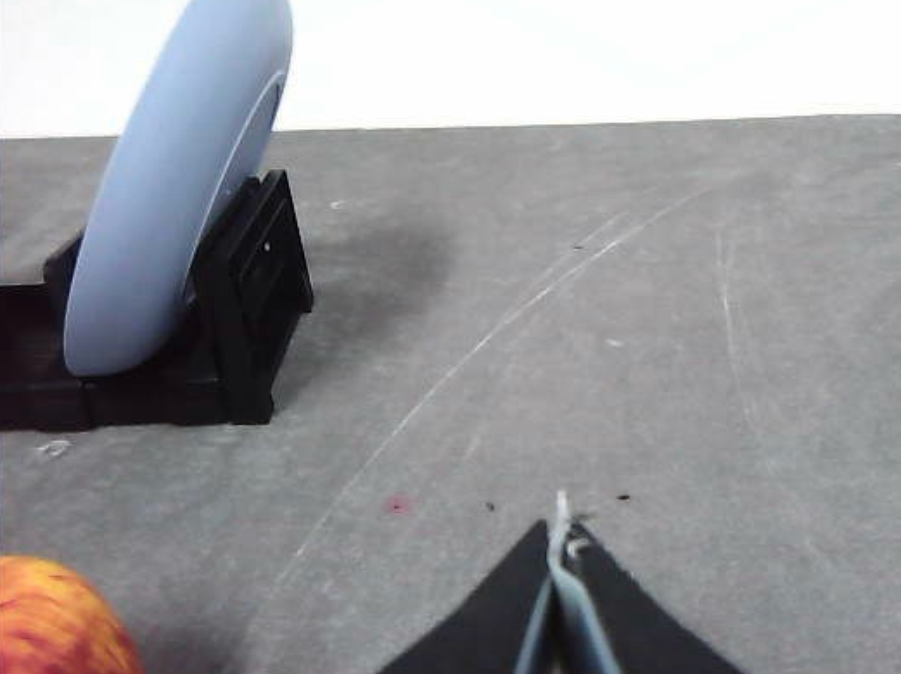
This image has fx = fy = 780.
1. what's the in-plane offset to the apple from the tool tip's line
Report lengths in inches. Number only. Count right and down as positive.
[-4.6, 2.1]
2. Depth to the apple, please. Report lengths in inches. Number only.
7.3
